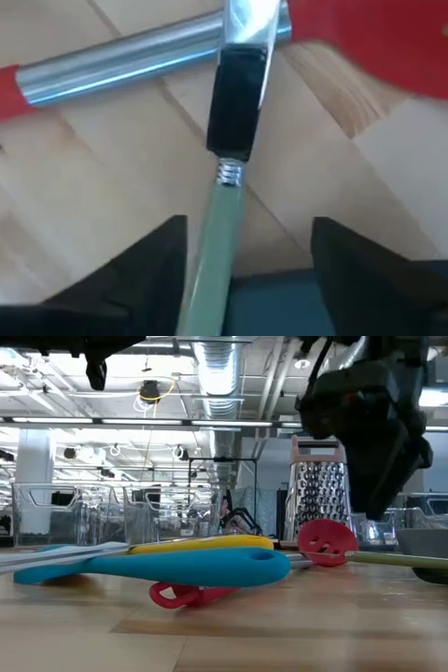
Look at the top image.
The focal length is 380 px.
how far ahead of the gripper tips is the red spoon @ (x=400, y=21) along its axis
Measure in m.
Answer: 0.043
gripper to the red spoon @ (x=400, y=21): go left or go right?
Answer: right
